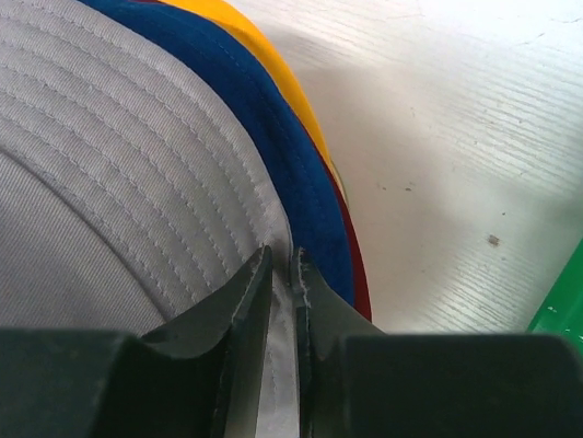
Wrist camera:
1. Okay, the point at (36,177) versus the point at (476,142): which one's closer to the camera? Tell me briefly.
Pretty sure it's the point at (36,177).
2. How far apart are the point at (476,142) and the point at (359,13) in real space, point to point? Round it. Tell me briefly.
Roughly 11 centimetres in a straight line.
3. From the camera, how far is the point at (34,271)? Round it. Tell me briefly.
I'd estimate 12 centimetres.
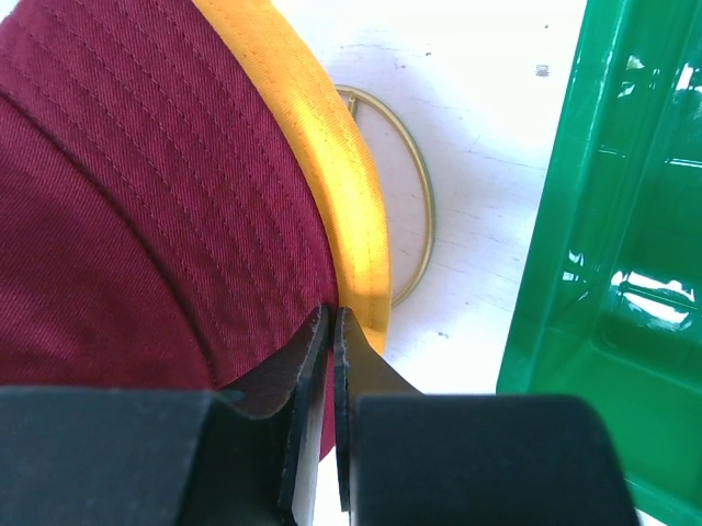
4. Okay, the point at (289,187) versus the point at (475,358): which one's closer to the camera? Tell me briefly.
Pretty sure it's the point at (289,187).
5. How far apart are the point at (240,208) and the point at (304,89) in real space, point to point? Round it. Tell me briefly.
Roughly 4 centimetres in a straight line.
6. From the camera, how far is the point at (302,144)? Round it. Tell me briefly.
I'd estimate 13 centimetres.
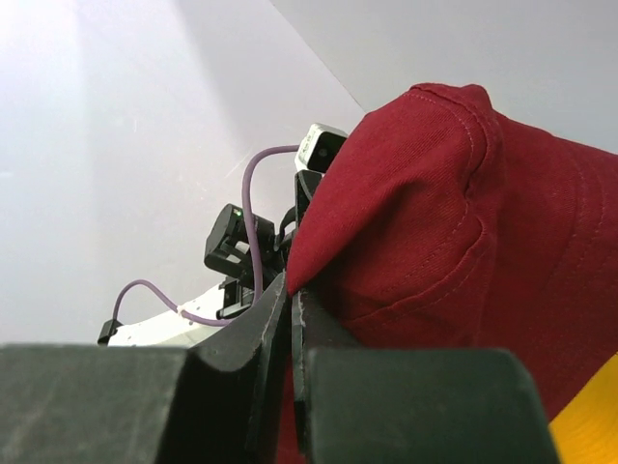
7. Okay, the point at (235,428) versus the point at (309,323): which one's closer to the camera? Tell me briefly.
Pretty sure it's the point at (235,428).
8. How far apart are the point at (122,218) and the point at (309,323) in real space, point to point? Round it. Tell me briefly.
Roughly 83 centimetres in a straight line.
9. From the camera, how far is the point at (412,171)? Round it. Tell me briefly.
I'd estimate 12 centimetres.
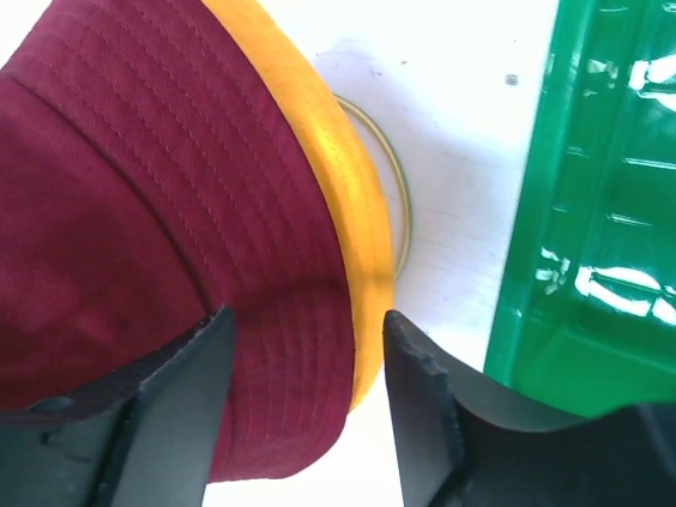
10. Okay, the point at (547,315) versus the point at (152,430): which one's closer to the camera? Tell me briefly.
Pretty sure it's the point at (152,430).
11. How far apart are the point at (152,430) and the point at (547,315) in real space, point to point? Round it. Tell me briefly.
Roughly 17 centimetres in a straight line.
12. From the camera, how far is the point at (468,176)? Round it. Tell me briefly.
I'd estimate 23 centimetres.
